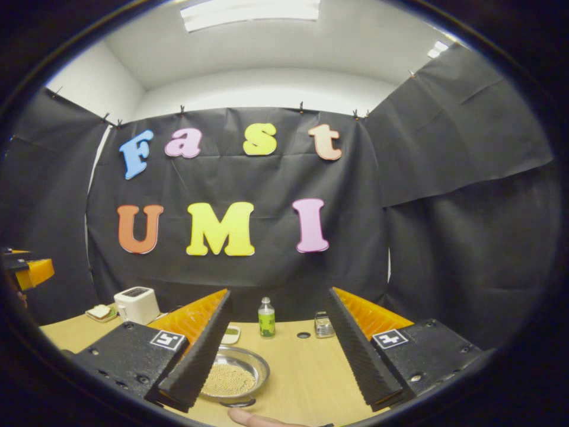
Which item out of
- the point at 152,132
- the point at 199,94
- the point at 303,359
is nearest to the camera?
the point at 303,359

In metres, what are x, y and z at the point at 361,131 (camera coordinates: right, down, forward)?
(0.522, -0.628, 1.108)

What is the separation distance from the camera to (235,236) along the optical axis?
0.915m

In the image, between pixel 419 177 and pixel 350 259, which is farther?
pixel 350 259

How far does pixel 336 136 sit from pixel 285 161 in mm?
396

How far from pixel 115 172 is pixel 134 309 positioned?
2.753 feet

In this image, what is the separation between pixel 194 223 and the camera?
0.878 m

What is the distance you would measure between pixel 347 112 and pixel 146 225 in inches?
62.55

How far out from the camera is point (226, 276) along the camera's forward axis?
879 mm

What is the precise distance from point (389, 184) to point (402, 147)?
0.252 metres

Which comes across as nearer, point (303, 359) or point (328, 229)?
point (303, 359)

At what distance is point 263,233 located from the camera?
0.941 m

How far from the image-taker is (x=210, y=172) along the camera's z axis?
926 mm

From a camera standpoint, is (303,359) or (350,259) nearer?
(303,359)

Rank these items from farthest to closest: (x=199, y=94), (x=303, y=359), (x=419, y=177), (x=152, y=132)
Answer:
(x=199, y=94)
(x=152, y=132)
(x=419, y=177)
(x=303, y=359)

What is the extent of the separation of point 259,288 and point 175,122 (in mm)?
1185

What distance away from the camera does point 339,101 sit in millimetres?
1258

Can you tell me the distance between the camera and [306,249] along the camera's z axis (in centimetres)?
94.3

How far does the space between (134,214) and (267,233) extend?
741 mm

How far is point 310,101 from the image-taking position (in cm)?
121.6

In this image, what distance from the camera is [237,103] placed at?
1.060m

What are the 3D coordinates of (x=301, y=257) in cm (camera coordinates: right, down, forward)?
(8.6, 25.1, 93.3)

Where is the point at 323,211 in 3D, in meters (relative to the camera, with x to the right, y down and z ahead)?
(0.202, -0.013, 0.978)
